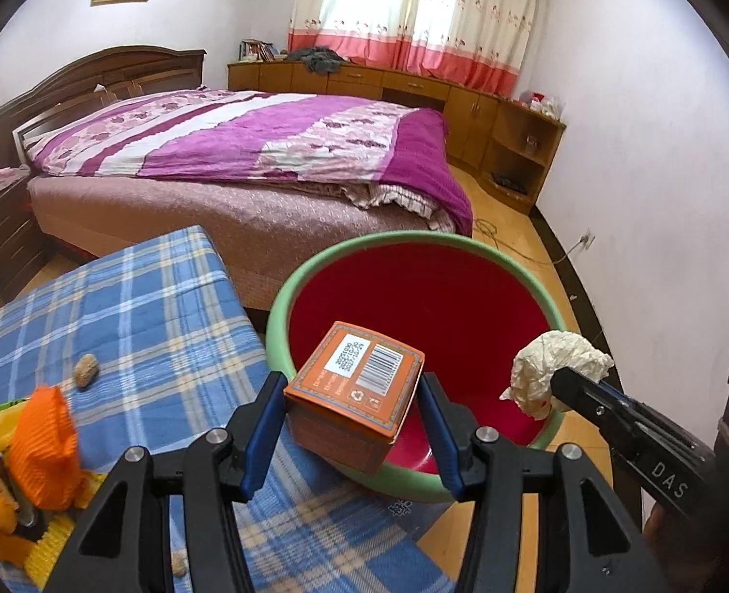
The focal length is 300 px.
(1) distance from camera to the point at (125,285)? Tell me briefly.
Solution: Depth: 22.6 cm.
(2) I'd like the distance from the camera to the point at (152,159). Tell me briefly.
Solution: 63.8 cm or so.
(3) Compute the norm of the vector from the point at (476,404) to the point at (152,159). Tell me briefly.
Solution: Around 97.0 cm.
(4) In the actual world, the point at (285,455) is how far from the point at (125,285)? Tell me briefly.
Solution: Just about 23.0 cm.
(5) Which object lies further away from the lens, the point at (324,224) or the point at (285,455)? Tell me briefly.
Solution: The point at (324,224) is further.
